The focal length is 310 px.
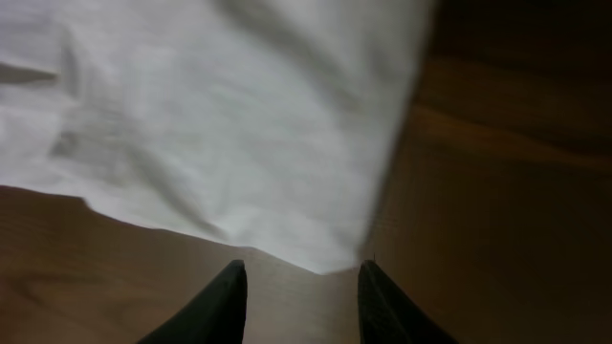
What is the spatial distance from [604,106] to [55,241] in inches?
15.00

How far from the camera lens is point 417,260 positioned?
8.12 inches

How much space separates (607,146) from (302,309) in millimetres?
215

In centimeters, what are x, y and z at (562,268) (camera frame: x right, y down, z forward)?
(16.1, 6.1, 19.1)

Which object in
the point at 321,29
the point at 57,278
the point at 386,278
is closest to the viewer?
the point at 386,278

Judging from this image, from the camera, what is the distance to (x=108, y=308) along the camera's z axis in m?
0.28

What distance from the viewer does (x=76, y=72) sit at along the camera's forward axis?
189 millimetres

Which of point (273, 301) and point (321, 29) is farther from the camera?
point (273, 301)

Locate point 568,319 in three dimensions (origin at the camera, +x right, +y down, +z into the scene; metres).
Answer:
(0.177, 0.100, 0.205)

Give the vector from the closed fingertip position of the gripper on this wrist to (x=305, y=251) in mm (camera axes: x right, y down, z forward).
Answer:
(2, 22, 124)

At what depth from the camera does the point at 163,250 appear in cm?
24.0

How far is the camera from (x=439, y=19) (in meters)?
0.15

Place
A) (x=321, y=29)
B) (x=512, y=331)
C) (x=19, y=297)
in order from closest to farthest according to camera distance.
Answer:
1. (x=321, y=29)
2. (x=512, y=331)
3. (x=19, y=297)

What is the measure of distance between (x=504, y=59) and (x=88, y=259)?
0.33 meters

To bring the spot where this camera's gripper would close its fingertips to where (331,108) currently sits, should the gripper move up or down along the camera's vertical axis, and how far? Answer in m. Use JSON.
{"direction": "up", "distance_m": 0.070}

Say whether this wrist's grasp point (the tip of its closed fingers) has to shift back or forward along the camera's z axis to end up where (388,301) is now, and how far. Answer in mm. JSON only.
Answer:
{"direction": "back", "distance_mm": 27}

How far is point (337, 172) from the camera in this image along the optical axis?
0.19 metres

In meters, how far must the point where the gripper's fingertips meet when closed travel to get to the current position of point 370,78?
0.11

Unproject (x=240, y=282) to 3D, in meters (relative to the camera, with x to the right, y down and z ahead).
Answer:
(-0.017, 0.030, 0.084)

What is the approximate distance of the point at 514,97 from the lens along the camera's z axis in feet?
0.51

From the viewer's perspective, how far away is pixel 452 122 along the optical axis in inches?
6.53

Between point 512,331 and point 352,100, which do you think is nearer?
point 352,100

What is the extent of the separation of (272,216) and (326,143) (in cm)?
6.5

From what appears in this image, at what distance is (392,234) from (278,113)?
0.11 m

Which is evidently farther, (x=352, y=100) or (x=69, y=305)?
(x=69, y=305)

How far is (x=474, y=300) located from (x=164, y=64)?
0.25m

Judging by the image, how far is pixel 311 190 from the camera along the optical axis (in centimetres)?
19.7
